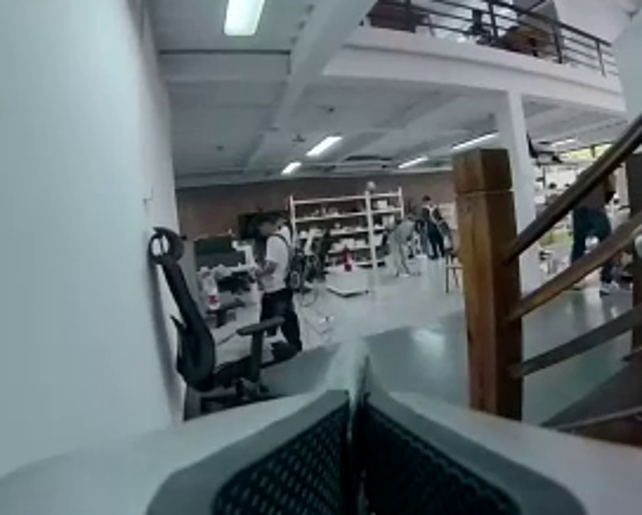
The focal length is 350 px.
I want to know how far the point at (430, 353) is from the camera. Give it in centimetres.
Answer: ~267.5 centimetres
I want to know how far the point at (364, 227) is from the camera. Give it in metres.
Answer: ~6.086 metres
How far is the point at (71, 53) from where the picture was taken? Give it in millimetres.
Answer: ~705 millimetres
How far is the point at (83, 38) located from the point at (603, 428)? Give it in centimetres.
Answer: ~192.7 centimetres
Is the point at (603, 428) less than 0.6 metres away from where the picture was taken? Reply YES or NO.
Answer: NO
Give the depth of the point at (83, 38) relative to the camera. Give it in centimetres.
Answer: ~77.9 centimetres
